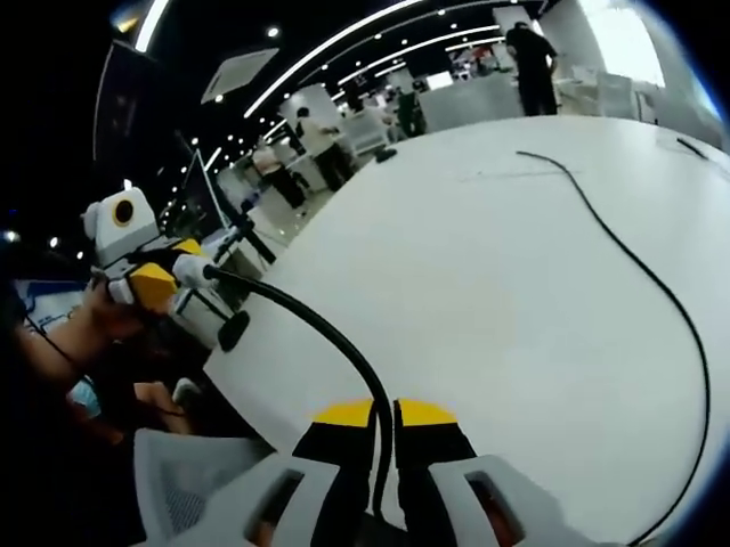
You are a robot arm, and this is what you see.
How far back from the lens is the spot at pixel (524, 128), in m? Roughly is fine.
0.58
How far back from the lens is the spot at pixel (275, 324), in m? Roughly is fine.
0.41
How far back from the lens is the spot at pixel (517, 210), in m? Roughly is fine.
0.33
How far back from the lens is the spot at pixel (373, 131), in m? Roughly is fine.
2.60
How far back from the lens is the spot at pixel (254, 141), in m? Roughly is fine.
4.59
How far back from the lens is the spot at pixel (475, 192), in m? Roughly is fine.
0.42
